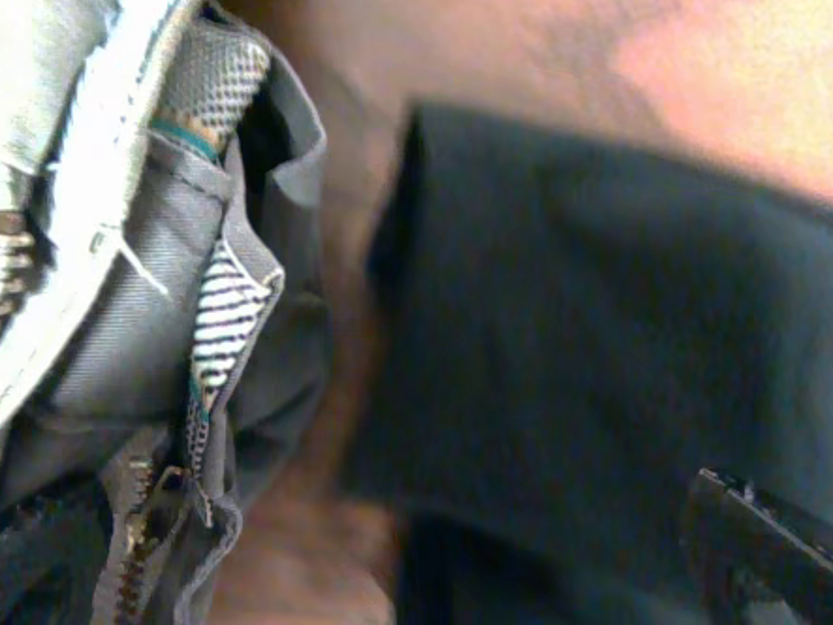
> how much do we shift the wrist sideways to center the fingers on the black cloth at pixel (659, 322)
Roughly is fine.
6 cm to the right
> what's the forward distance to the black cloth at pixel (659, 322) from the fingertips along the gripper's pointing direction
Roughly is fine.
5 cm
